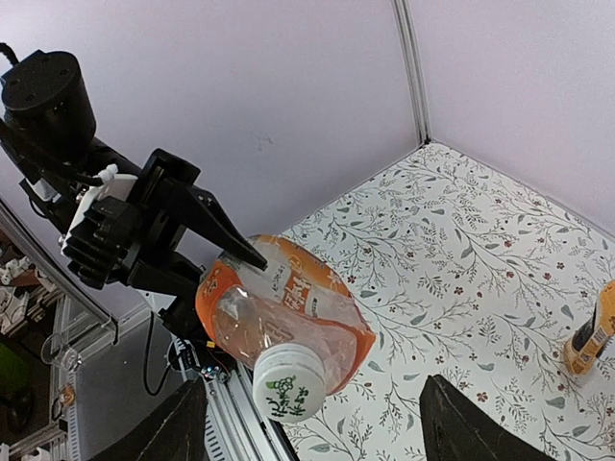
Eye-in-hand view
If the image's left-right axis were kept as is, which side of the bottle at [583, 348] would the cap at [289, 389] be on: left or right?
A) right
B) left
B
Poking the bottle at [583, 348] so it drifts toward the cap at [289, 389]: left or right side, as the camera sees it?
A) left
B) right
B
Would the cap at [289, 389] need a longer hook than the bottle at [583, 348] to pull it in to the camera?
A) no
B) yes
A
